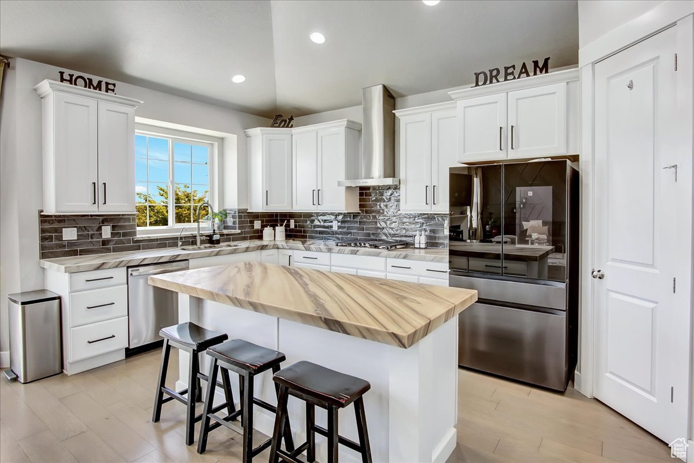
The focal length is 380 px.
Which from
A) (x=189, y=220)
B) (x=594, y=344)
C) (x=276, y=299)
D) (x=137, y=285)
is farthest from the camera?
(x=189, y=220)

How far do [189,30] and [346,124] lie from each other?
1.91 m

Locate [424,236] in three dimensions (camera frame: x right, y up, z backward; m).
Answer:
(0.89, -0.06, -4.28)

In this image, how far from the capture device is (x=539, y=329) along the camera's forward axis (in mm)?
2797

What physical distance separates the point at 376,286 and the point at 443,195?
2.12 m

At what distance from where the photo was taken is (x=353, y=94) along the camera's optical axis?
4.61 metres

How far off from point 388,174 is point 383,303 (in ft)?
9.28

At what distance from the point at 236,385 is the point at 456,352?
54.9 inches

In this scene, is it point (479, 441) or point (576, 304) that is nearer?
point (479, 441)

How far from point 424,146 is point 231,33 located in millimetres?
2221

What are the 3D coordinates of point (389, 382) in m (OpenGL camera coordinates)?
(0.19, -0.66, -1.64)

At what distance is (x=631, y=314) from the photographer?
93.1 inches

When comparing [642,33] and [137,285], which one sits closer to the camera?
[642,33]

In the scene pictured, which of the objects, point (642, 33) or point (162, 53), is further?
point (162, 53)

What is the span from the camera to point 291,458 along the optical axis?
1.70 m

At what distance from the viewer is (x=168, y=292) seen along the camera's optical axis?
370cm

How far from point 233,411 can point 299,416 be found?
0.52 meters

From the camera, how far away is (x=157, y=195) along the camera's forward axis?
444cm

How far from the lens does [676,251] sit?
209 centimetres

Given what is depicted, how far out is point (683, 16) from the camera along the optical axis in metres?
2.01

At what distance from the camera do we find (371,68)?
404cm

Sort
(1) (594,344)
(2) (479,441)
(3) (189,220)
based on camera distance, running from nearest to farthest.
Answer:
(2) (479,441) < (1) (594,344) < (3) (189,220)

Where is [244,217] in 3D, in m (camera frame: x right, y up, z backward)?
(-1.42, 0.19, -5.22)
